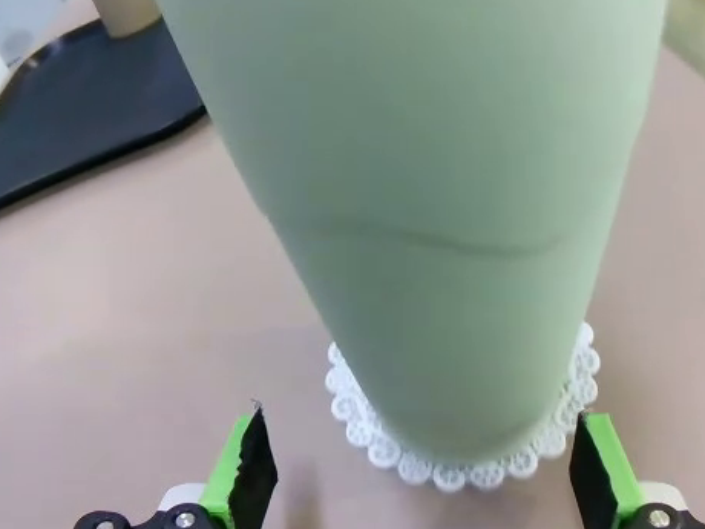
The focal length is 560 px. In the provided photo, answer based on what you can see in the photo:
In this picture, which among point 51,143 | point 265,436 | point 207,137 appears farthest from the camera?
point 51,143

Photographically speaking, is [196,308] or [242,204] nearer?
[196,308]

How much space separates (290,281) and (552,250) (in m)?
0.159

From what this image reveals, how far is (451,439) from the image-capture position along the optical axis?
0.485 feet

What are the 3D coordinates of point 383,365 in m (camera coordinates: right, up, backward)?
(0.007, -0.023, -0.123)

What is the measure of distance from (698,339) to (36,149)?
1.467ft

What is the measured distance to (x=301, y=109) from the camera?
75 mm

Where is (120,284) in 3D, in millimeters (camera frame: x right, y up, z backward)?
(-116, -9, -260)

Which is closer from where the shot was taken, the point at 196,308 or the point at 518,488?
the point at 518,488

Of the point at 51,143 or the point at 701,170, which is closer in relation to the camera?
the point at 701,170

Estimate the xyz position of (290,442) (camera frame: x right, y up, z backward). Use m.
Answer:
(-0.022, -0.062, -0.186)

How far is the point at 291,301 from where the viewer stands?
0.229m

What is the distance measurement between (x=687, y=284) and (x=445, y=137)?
169 millimetres

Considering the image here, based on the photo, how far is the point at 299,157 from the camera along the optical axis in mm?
81

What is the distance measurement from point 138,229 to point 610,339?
236 millimetres

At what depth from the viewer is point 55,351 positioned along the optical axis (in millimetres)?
239

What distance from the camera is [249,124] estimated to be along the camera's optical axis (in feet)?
0.266

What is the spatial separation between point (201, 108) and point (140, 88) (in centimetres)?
10.2

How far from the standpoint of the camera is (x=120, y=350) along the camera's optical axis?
9.11 inches

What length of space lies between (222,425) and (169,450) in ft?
0.077

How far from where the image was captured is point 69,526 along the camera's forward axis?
0.178 m

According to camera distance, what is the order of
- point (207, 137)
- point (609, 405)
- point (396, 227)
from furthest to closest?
point (207, 137), point (609, 405), point (396, 227)

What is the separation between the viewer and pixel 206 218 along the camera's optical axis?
0.910 ft
